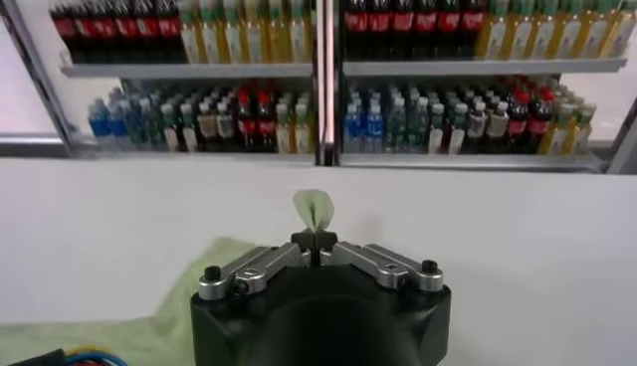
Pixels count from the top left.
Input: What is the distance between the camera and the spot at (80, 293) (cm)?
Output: 23.4cm
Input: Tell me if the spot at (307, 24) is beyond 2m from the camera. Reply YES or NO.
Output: NO
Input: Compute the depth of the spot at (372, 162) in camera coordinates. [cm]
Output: 118.8cm
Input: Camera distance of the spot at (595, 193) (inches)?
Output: 12.8in
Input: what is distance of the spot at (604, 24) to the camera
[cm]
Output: 98.4cm
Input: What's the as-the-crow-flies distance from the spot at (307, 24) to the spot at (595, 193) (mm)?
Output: 953mm
